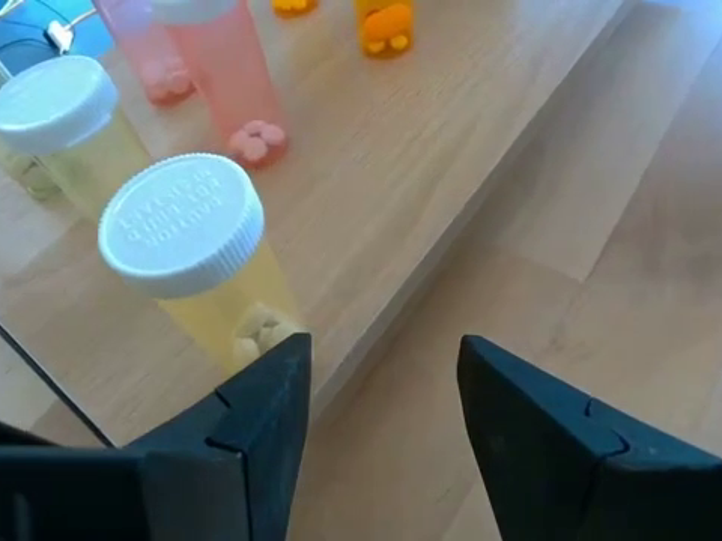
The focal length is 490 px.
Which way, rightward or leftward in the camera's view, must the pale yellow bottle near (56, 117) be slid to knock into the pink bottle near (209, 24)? rightward
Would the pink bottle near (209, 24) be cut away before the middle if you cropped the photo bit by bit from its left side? yes
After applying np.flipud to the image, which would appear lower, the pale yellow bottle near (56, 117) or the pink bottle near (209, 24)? the pink bottle
